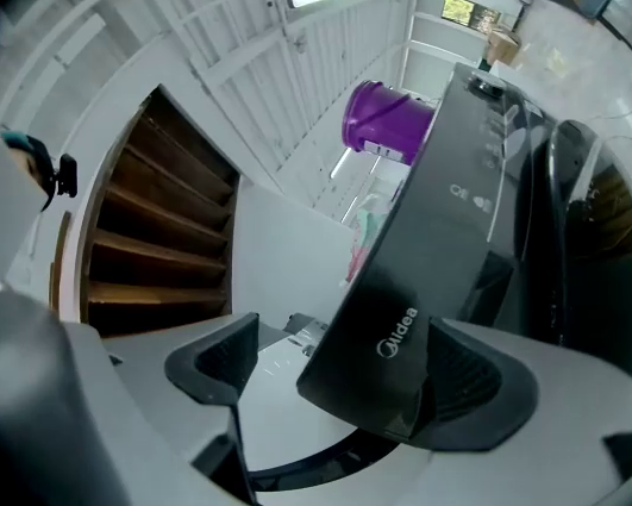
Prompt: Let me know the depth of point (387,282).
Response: 10.1 centimetres.

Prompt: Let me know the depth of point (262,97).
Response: 152.2 centimetres.

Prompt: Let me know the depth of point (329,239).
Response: 164.7 centimetres.

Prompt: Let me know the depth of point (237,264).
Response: 177.0 centimetres.

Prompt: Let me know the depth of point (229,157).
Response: 148.1 centimetres.

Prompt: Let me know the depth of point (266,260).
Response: 172.3 centimetres.

